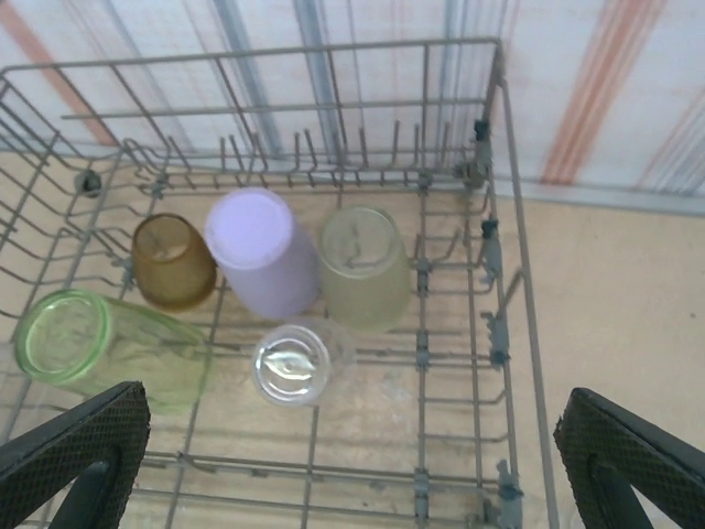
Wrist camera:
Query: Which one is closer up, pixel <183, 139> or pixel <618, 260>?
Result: pixel <618, 260>
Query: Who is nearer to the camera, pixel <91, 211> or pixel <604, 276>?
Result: pixel <604, 276>
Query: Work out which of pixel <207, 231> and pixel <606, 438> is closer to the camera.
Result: pixel <606, 438>
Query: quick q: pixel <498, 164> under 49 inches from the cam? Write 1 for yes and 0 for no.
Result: 1
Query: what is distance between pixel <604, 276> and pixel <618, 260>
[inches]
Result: 1.0 inches
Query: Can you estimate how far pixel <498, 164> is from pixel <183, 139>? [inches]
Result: 15.8 inches
